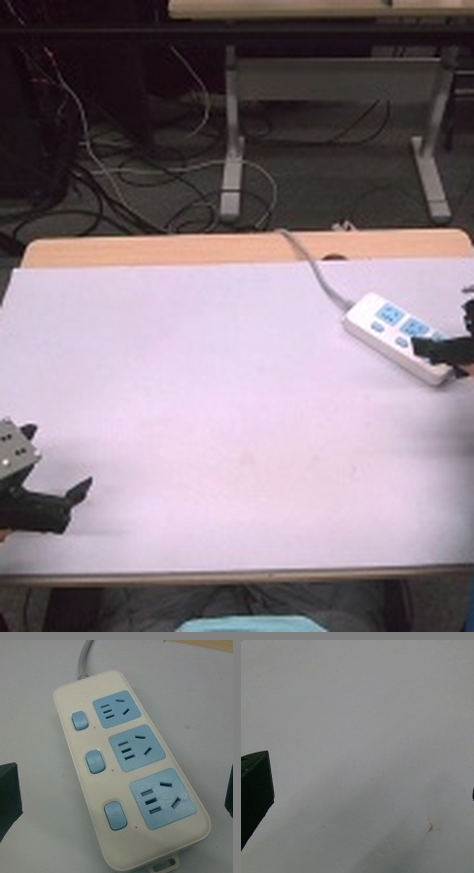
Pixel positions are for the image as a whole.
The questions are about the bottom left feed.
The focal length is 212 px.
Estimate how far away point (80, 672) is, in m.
0.254
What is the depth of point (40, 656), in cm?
28.2
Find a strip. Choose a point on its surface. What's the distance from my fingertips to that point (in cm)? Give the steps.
Where the fingertips would meet: at (120, 768), depth ≈ 11.2 cm
Strip: at (131, 771), depth ≈ 15.1 cm
Forward = object depth − fingertip depth = 15.1 − 11.2 = 3.9 cm
Right of the fingertips ≈ 1.1 cm
Down from the fingertips ≈ 0.4 cm
Total distance = √(forward² + right² + down²) = √(3.9² + 1.1² + 0.4²) = 4.1 cm
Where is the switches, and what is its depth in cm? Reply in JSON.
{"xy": [94, 761], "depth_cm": 15.6}
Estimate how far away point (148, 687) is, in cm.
23.2
